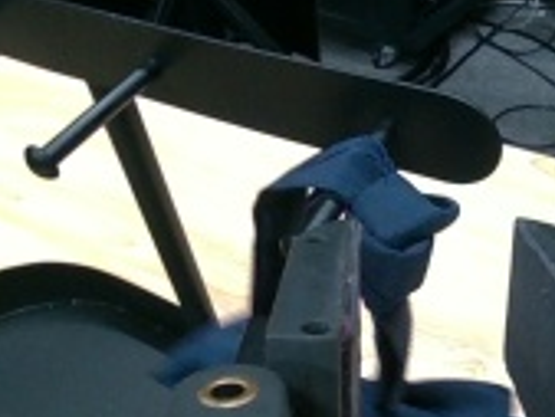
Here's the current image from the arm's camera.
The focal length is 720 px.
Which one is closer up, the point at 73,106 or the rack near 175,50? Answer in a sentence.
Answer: Depth-wise, of the point at 73,106 and the rack near 175,50, the nearer is the rack near 175,50.
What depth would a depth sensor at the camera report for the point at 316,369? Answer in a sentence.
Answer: The estimated depth of the point at 316,369 from the camera is 3 in.
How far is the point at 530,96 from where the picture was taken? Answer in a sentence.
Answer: The point at 530,96 has a depth from the camera of 61 in.
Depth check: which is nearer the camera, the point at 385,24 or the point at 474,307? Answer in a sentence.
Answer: Comparing the point at 385,24 and the point at 474,307, the smaller distance from the camera belongs to the point at 474,307.
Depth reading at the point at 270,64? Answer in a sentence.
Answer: Along the camera's viewing axis, the point at 270,64 is 7 in out.
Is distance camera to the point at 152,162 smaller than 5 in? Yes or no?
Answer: no
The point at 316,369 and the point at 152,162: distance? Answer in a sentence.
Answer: The direct distance between the point at 316,369 and the point at 152,162 works out to 7 in.
